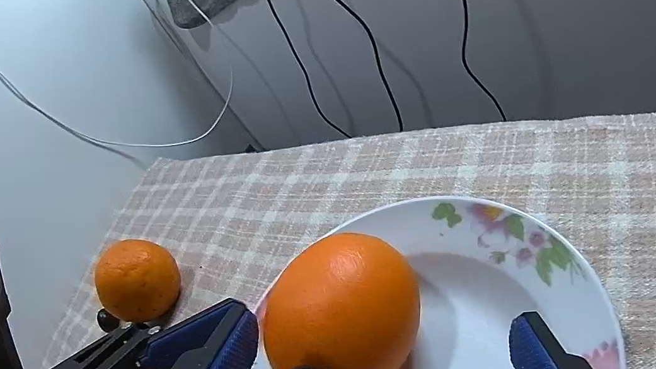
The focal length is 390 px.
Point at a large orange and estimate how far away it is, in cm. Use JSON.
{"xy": [343, 316], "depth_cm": 13.7}
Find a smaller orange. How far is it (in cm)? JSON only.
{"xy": [137, 279], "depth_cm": 24.4}
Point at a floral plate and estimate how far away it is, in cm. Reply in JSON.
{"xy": [561, 294], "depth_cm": 14.3}
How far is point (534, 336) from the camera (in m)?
0.097
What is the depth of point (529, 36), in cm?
36.5
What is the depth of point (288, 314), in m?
0.141
